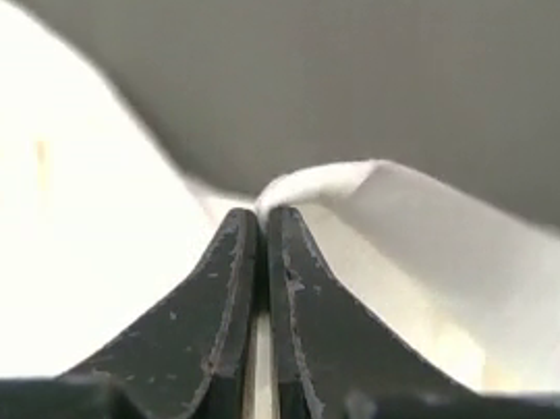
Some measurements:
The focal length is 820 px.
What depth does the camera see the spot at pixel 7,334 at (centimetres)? The spot at pixel 7,334 sits 48.6 cm from the camera.
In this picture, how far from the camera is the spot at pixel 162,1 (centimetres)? The spot at pixel 162,1 has a depth from the camera of 49.4 cm.
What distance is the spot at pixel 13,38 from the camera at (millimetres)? The distance from the camera to the spot at pixel 13,38 is 527 mm.
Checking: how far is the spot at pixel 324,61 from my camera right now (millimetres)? The camera sees the spot at pixel 324,61 at a depth of 437 mm.
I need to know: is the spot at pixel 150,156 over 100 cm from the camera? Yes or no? No.
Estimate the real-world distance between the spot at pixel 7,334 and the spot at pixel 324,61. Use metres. The distance of the spot at pixel 7,334 from the spot at pixel 324,61 is about 0.244 m.
